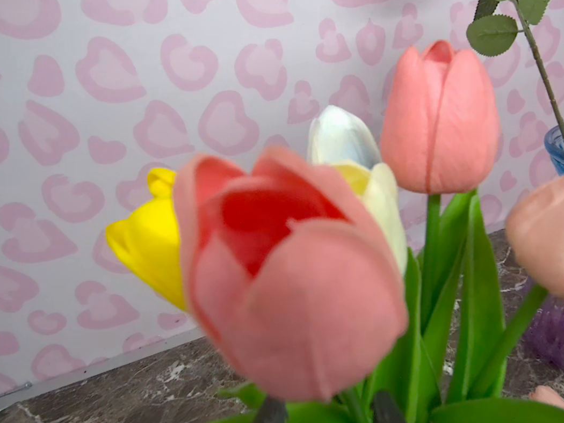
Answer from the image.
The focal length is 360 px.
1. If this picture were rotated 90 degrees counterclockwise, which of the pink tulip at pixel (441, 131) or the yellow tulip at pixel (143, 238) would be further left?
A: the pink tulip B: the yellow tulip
A
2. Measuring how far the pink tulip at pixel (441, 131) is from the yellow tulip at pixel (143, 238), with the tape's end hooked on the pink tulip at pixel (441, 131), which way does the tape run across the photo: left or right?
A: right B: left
B
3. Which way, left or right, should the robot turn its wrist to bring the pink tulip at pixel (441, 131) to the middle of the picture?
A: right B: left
A
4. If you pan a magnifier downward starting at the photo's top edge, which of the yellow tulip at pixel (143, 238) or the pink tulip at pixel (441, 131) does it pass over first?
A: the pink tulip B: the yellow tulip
A
